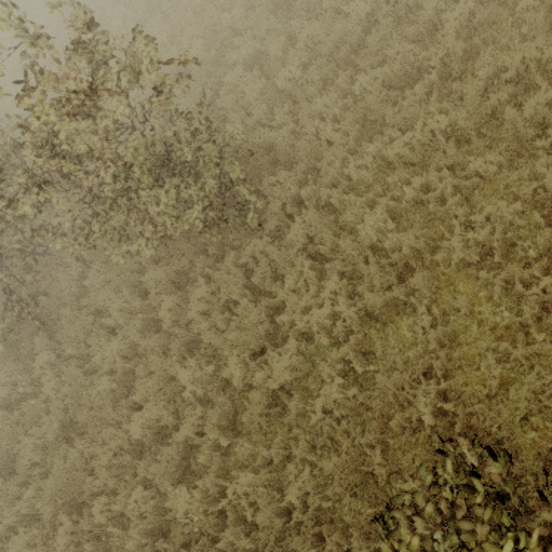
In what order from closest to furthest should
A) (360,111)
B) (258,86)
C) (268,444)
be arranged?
(268,444) → (360,111) → (258,86)

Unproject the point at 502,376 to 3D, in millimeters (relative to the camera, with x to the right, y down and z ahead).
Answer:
(2479, 1093, 4955)

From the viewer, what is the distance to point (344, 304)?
6007 millimetres

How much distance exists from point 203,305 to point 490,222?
4285mm

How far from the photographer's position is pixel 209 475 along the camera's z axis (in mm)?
6895

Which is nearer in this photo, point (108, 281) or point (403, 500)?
point (403, 500)

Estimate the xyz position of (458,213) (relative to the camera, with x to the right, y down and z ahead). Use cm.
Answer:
(230, -78, 563)

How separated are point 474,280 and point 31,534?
24.0 feet

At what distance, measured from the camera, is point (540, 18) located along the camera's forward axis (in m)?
5.66

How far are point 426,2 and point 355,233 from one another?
3.95 m

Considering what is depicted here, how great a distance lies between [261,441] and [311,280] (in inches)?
87.0

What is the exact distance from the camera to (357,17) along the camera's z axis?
8.09 metres

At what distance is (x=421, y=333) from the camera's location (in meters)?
5.33

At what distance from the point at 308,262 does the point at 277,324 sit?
106cm

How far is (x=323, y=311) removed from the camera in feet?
20.0

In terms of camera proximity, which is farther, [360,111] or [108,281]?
[108,281]

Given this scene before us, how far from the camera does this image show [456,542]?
3.30 metres

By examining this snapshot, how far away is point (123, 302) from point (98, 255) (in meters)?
1.66

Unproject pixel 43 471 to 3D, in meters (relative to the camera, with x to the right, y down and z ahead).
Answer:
(-3.59, 3.06, 8.60)

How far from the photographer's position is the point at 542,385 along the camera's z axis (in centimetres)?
438

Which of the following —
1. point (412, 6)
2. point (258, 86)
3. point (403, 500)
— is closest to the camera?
point (403, 500)

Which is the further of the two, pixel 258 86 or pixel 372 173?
pixel 258 86

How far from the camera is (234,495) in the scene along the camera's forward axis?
20.4 ft
